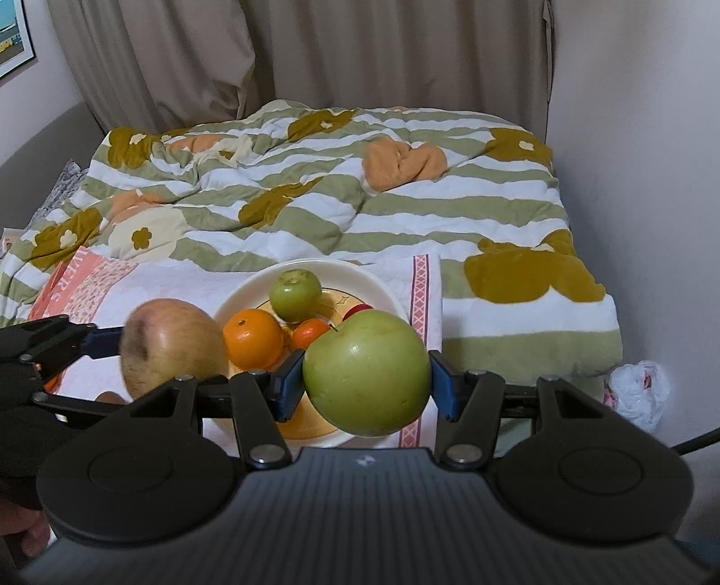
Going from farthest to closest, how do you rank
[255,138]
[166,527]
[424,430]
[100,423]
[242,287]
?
[255,138], [242,287], [424,430], [100,423], [166,527]

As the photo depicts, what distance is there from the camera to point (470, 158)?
2.729ft

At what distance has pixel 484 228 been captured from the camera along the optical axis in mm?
655

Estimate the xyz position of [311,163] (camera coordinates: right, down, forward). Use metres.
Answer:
(-0.145, -0.314, 0.887)

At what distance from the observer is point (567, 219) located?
2.114ft

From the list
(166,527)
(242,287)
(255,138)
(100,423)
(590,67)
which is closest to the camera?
(166,527)

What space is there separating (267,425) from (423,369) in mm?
64

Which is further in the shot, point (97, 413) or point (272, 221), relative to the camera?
point (272, 221)

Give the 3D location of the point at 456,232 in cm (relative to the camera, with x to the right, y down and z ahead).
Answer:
(18.5, -8.7, 65.1)

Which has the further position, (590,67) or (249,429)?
(590,67)

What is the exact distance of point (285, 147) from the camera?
1032 millimetres

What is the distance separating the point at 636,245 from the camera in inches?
21.77

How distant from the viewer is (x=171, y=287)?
40.2cm

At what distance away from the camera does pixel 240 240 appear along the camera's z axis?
74.2 cm

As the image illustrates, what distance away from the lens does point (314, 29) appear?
1036mm

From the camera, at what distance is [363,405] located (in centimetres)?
10.8

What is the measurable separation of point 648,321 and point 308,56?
1.405 m

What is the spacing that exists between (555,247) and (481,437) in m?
0.555

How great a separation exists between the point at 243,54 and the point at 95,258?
3.152ft

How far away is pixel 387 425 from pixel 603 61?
3.121ft

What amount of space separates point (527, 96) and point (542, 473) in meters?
1.385

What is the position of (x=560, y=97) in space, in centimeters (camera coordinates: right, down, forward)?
(65.6, -59.9, 86.6)

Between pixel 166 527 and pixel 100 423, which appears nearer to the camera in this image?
pixel 166 527
